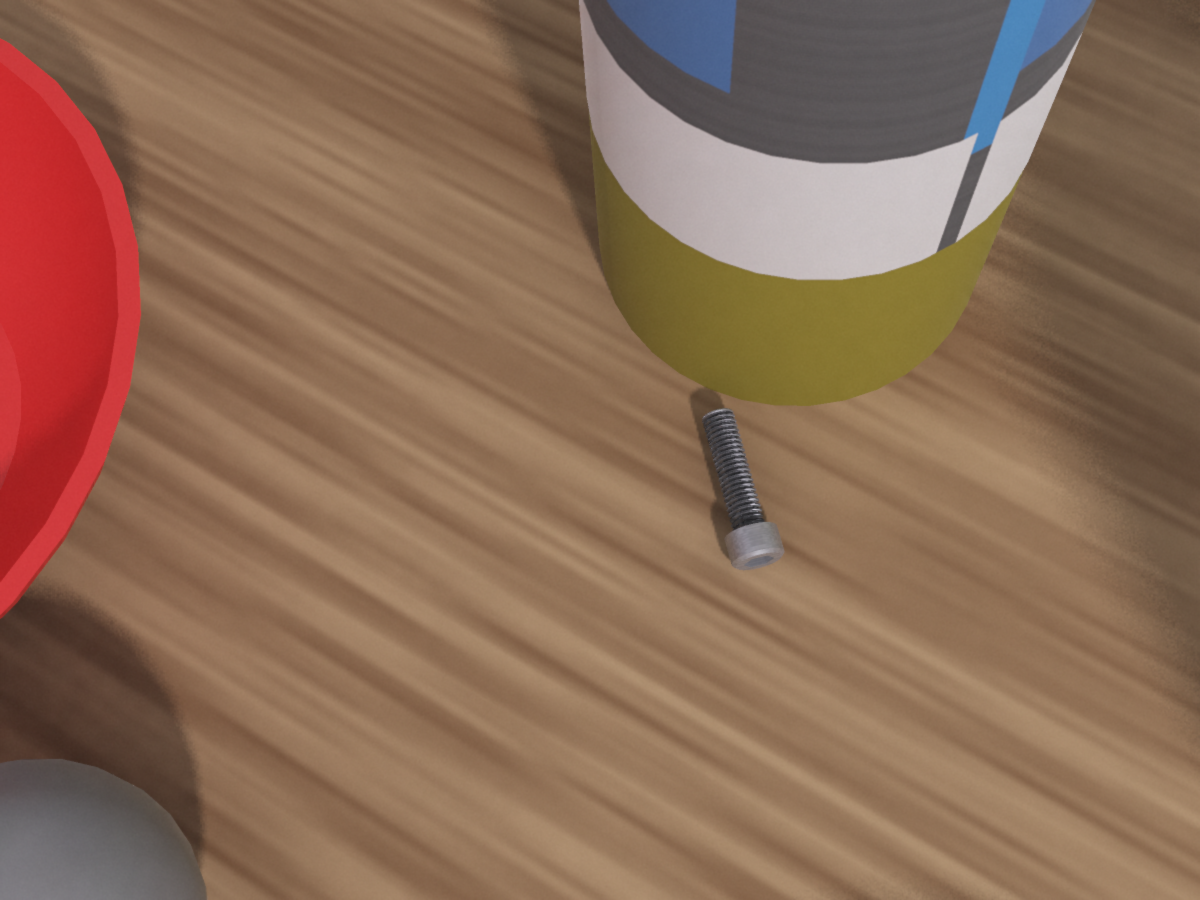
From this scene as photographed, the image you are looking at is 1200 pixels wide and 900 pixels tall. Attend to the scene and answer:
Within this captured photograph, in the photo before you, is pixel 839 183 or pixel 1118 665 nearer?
pixel 839 183

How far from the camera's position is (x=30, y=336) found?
0.22 meters

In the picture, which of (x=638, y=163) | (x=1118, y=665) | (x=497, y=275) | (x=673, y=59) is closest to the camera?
(x=673, y=59)

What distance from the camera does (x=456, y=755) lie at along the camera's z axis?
203 millimetres

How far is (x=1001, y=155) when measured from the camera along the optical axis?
169 mm

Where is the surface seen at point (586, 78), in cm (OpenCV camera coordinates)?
(-0.2, -4.8, 18.7)

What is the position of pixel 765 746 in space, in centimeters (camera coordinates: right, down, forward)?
(2.3, 4.1, 20.2)

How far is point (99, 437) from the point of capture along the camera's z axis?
186 millimetres

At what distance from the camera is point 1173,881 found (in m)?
0.19

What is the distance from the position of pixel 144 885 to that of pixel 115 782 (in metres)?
0.02

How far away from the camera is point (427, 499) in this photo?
8.54 inches

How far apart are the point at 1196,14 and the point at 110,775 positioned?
20.6cm

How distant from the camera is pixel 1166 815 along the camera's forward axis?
19.6 centimetres

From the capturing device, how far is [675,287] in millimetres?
199

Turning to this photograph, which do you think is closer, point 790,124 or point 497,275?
point 790,124

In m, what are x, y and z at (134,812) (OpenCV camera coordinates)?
(-0.055, 0.043, 0.172)

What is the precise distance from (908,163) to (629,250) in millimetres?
52

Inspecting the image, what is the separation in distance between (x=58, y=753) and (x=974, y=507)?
13.5cm

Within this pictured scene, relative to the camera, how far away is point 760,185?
0.17 m

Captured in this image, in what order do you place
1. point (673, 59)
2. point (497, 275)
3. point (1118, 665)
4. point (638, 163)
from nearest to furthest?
point (673, 59), point (638, 163), point (1118, 665), point (497, 275)

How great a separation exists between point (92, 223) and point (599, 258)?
0.249 feet

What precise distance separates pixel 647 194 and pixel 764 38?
0.04m

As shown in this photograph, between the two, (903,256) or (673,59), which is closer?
(673,59)
